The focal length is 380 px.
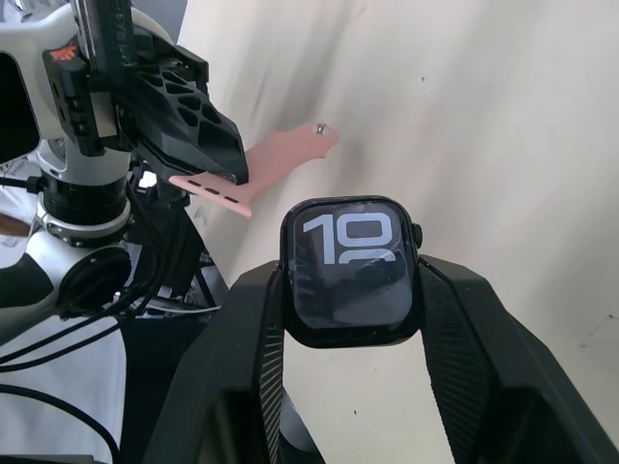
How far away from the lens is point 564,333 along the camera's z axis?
0.117 m

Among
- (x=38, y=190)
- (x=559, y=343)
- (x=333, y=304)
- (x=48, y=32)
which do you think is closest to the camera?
(x=333, y=304)

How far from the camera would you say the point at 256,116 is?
32.4cm

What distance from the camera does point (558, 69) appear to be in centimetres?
13.0

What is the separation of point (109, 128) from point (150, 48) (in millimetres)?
38

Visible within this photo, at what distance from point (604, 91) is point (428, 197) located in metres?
0.069

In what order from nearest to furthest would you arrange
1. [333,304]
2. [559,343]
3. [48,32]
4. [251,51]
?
[333,304] < [559,343] < [48,32] < [251,51]

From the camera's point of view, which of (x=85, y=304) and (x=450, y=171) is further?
(x=85, y=304)

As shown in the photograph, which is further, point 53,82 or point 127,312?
point 127,312

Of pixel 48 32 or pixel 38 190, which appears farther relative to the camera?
pixel 38 190

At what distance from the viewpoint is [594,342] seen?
111 millimetres

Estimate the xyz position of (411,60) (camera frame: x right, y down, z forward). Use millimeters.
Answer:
(51, -83, 187)

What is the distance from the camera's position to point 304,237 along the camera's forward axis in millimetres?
99

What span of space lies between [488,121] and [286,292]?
0.111 metres

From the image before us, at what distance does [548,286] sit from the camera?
122 millimetres

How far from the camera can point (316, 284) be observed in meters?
0.091

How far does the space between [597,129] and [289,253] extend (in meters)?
0.104

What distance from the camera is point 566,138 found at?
0.125 metres

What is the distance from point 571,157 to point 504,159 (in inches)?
0.87

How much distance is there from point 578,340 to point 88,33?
18.8 centimetres

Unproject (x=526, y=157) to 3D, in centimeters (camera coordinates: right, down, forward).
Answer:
(7.7, -2.5, 13.4)

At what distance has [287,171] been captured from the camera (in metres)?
0.147

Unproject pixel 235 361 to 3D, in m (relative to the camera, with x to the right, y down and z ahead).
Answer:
(-0.012, 0.021, 0.061)
